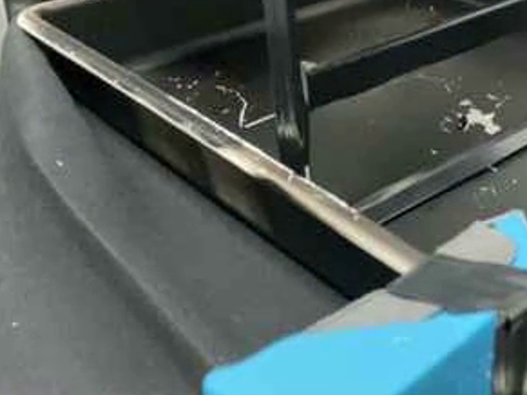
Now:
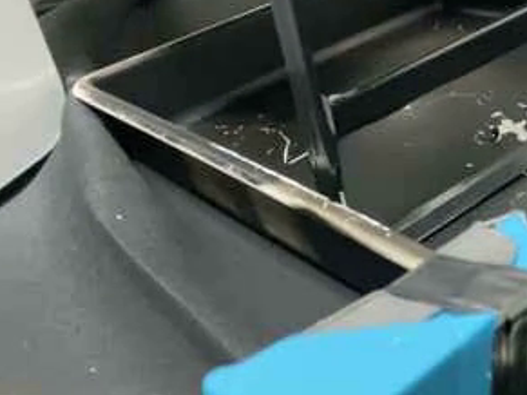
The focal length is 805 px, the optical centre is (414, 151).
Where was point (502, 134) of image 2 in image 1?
[470, 124]
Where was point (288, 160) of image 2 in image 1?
[244, 123]
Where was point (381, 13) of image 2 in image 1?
out of view
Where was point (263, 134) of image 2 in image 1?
[219, 93]
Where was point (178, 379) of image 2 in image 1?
[109, 344]
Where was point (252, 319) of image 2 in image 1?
[196, 289]
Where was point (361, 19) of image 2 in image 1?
out of view
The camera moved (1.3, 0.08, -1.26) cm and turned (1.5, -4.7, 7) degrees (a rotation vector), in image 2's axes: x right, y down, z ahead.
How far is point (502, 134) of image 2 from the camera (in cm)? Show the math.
In image 1: (470, 124)
Lens distortion: small
Without the rotation = (470, 124) rotated by (-1.5, 4.7, -7) degrees = (534, 134)
Disparity in x = 534 - 502 = 32 px
Pixels from centre = 534 - 414 = 120 px
Depth = (focal length * move right - pixels from centre * move ahead) / disparity = (805 * 1.3 - 120 * (-1.26)) / 32 = (1046.5 - (-151.2)) / 32 = 1197.7 / 32 = 37.4 cm
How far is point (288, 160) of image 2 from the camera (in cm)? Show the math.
In image 1: (244, 123)
Lens distortion: small
Without the rotation = (244, 123) rotated by (-1.5, 4.7, -7) degrees = (311, 161)
Disparity in x = 311 - 288 = 23 px
Pixels from centre = 311 - 414 = -103 px
Depth = (focal length * move right - pixels from centre * move ahead) / disparity = (805 * 1.3 - (-103) * (-1.26)) / 23 = (1046.5 - 129.78) / 23 = 916.72 / 23 = 39.9 cm
